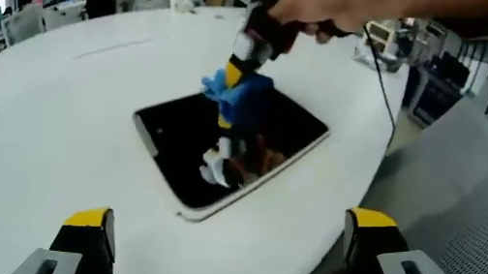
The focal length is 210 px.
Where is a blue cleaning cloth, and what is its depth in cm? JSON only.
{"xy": [242, 104], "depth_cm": 26.3}
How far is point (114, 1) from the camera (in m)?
1.904
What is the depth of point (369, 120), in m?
0.323
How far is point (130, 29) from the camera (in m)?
0.608
